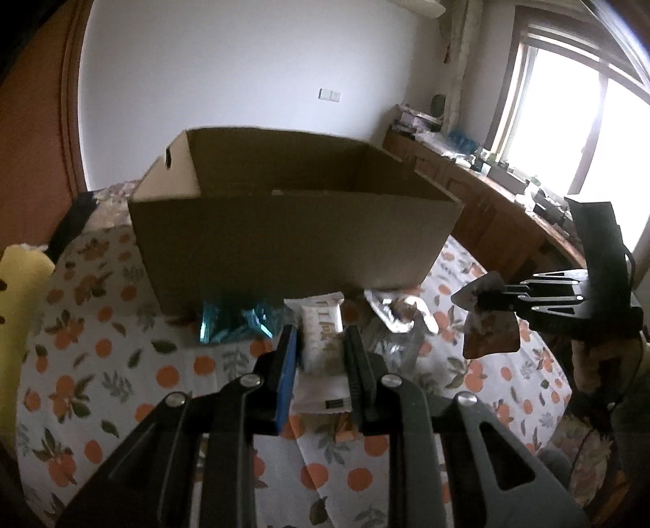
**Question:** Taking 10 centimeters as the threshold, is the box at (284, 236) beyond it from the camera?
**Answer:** Yes

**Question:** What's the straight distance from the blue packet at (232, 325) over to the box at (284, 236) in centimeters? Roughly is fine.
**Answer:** Around 9 centimeters

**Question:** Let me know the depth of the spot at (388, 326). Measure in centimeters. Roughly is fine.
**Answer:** Around 23 centimeters

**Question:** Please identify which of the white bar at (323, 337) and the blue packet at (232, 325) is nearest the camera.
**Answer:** The white bar

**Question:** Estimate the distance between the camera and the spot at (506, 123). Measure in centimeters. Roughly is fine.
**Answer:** Around 128 centimeters

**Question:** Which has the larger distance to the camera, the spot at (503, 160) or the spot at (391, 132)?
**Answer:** The spot at (391, 132)

